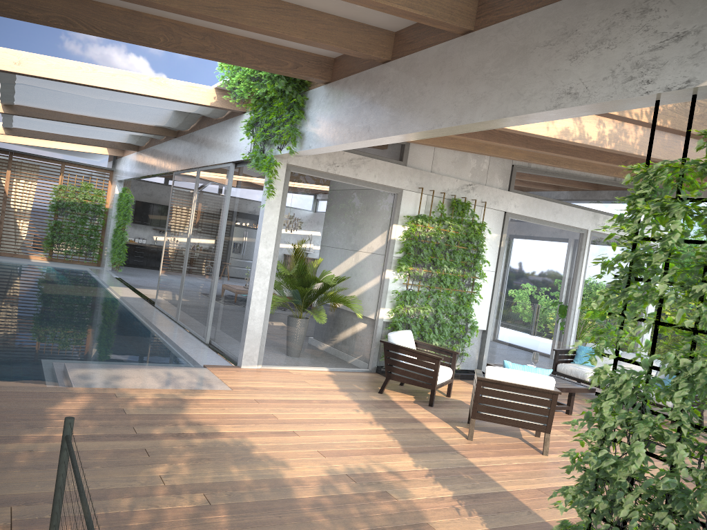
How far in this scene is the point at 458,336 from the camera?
9135 millimetres

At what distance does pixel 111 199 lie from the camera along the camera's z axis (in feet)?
62.7

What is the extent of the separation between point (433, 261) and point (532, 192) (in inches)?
92.2

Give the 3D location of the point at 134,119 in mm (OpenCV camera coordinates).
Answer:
(-3986, -2643, 11133)

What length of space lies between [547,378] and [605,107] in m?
3.14

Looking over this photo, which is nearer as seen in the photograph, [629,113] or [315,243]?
[629,113]

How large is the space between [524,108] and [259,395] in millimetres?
4130

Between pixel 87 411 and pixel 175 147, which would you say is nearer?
pixel 87 411

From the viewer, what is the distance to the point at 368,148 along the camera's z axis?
8.42 m

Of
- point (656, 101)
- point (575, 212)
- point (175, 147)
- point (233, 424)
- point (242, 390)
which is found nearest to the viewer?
point (656, 101)

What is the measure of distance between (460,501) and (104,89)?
21.9 feet

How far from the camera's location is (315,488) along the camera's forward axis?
4263mm

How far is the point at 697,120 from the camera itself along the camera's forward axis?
608 centimetres

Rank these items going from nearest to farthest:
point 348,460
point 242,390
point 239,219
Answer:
point 348,460, point 242,390, point 239,219

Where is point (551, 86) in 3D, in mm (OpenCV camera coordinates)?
(1218, -1095, 3757)

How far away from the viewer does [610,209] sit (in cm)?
1097

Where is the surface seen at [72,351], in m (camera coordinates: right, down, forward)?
(-3.51, 1.08, 7.64)

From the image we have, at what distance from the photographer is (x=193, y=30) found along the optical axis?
5.77 meters

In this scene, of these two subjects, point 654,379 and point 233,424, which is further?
point 233,424

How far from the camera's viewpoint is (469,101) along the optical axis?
442cm

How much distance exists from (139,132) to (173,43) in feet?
22.7

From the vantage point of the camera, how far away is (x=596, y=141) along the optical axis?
731 cm

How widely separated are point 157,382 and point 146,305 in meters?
6.23
